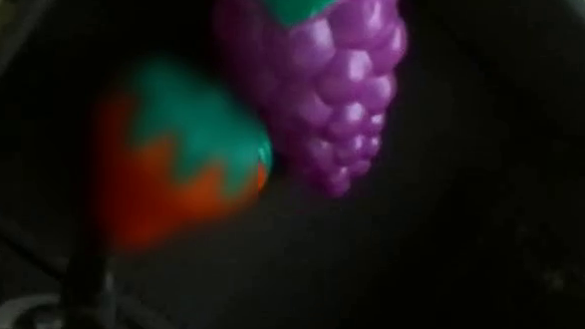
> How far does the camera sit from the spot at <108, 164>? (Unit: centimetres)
16.5 cm
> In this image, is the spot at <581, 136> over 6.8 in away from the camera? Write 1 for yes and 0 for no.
1
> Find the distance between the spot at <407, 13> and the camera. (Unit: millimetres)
229 mm
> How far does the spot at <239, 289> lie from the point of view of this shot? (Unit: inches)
9.1 in
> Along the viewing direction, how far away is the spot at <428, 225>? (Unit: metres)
0.249 m
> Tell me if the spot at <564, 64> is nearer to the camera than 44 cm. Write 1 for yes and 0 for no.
1
